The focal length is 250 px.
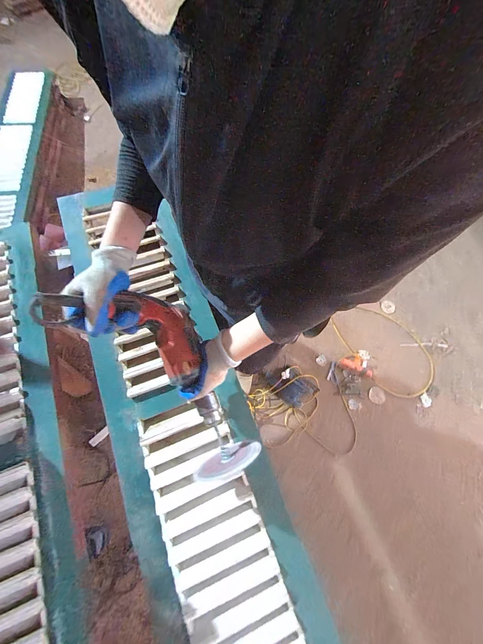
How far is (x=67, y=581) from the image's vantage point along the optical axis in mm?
437

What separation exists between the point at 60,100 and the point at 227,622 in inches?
110.45

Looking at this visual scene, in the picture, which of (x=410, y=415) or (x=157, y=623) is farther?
(x=410, y=415)

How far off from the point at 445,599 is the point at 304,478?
695 millimetres

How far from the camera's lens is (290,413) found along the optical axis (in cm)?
124.8

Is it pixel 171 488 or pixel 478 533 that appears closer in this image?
pixel 171 488

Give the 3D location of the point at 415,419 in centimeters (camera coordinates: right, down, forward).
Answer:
(89.0, 49.8, 130.0)

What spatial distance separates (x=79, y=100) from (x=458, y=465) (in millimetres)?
3306

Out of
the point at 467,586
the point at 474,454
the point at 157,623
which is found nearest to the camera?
the point at 157,623

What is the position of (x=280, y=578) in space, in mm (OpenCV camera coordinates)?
(69, 453, 450)

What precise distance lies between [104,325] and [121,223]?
0.491 ft

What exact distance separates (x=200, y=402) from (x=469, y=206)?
42.7 cm

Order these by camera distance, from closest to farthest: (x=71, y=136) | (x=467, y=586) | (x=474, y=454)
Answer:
(x=467, y=586)
(x=474, y=454)
(x=71, y=136)

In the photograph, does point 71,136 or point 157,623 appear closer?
point 157,623

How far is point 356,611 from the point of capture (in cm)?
95.9

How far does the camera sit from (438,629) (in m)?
0.992

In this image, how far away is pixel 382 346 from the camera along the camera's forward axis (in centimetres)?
144.1

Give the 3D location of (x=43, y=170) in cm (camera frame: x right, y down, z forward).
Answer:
(-118.8, -91.1, 152.8)

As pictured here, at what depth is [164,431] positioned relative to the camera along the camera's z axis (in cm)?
52.4

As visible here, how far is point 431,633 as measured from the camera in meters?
0.981

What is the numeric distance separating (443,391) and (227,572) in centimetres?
143.4

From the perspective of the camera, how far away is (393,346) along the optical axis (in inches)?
56.86

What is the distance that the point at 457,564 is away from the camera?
1.081m
